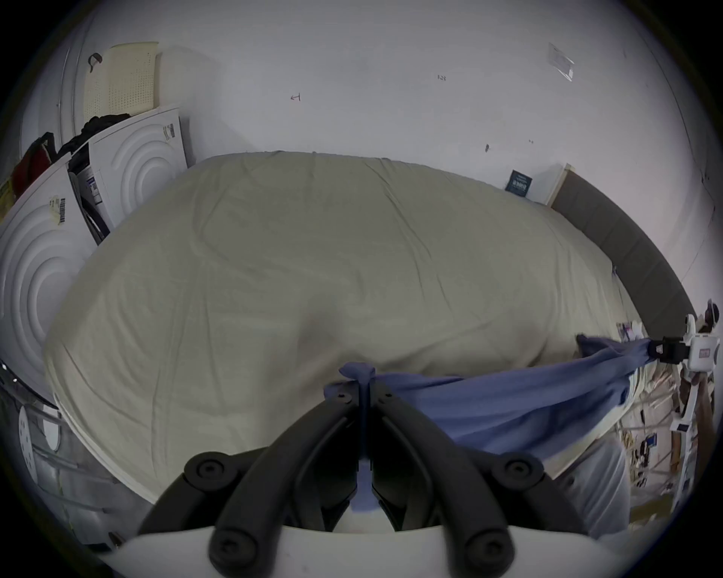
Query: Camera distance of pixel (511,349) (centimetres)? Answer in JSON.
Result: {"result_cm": 26}
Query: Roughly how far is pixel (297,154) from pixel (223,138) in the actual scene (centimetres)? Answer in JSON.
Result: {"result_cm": 52}
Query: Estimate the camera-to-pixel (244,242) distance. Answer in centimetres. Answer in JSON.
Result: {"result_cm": 34}
